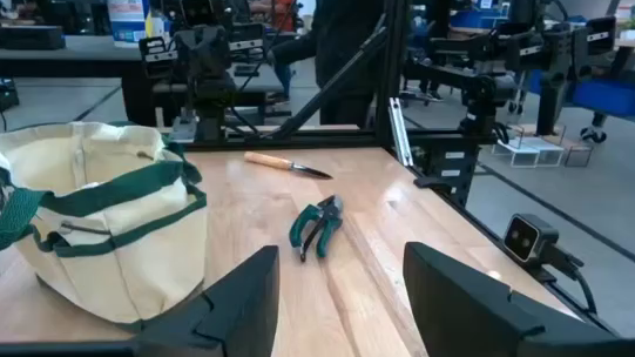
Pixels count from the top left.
Input: Who's farther from the camera here, pixel [39, 112] or pixel [120, 297]?
Output: Pixel [39, 112].
Input: Distance, pixel [120, 297] to pixel [391, 355]?
Output: 8.9 inches.
Input: Camera distance of pixel [633, 112]?
Output: 133.0 inches.
Input: depth from camera for pixel [66, 277]
Output: 11.6 inches.
